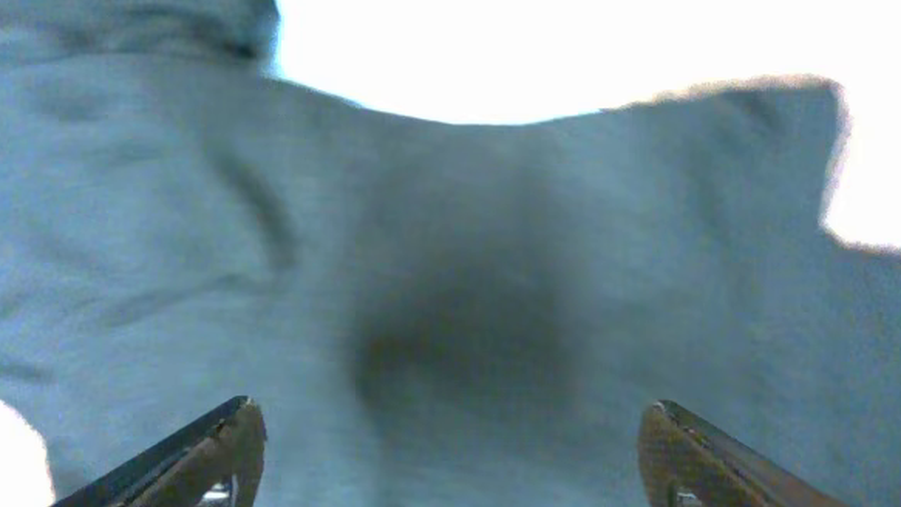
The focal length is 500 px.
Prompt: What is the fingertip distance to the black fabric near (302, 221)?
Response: About 10.8 cm.

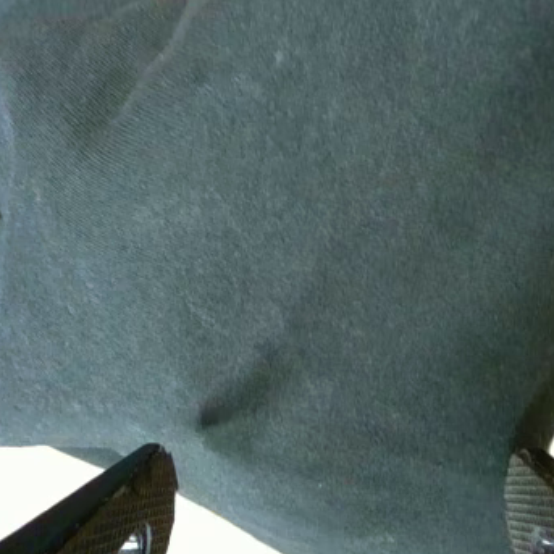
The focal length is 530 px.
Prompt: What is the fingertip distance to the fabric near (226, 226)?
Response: About 7.0 cm.

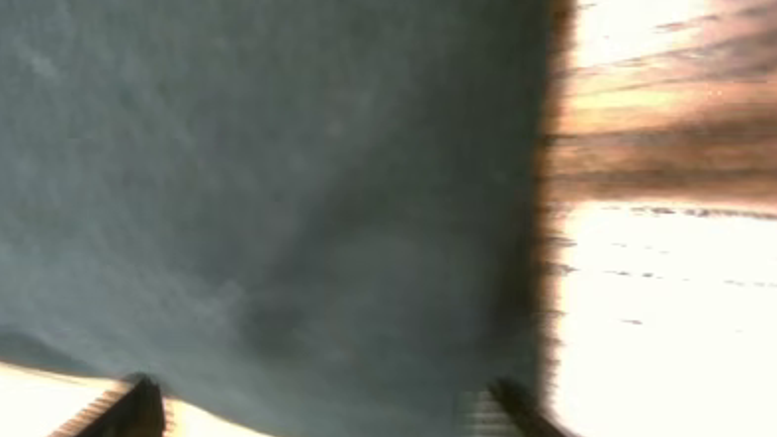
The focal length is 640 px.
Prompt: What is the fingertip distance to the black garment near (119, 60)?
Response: About 9.0 cm.

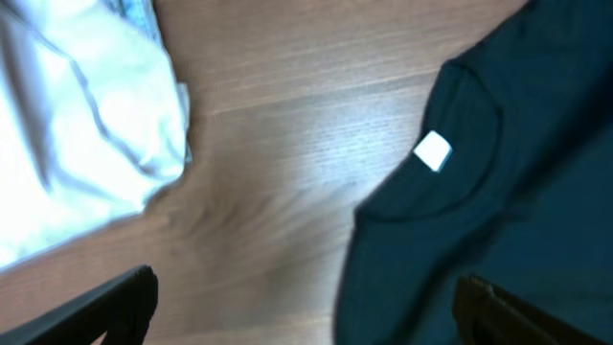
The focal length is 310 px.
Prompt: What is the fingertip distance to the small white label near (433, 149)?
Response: About 25.4 cm.

